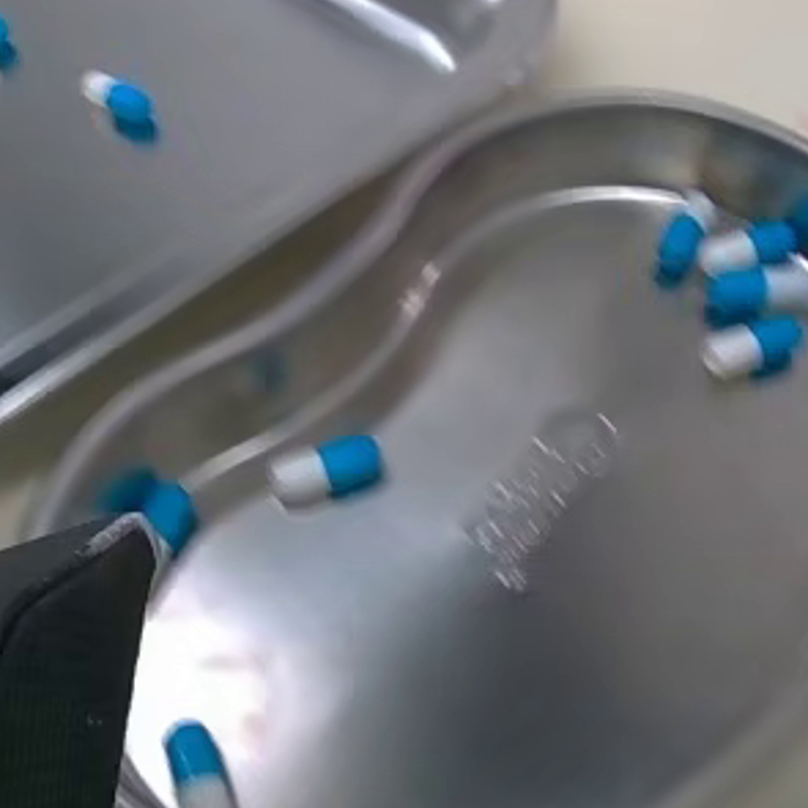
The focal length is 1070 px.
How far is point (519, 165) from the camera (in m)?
0.223
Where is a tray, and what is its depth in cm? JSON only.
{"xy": [516, 658], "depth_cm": 17.3}
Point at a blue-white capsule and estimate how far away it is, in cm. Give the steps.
Position in the image: (760, 245)
Opposite edges: (700, 255), (795, 237)
Size in the image = √((795 - 700)² + (255 - 237)²) = 97 px
True size ≈ 2.0 cm
Distance = focal length · true size / size in the image = 1070 · 2.0 / 97 = 22.1 cm
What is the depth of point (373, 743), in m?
0.165
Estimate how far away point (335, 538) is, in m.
0.188
